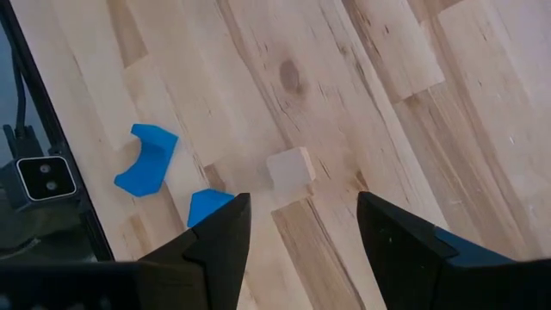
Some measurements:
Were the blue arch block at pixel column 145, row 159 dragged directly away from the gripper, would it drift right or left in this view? Left
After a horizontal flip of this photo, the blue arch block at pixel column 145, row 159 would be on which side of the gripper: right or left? Right
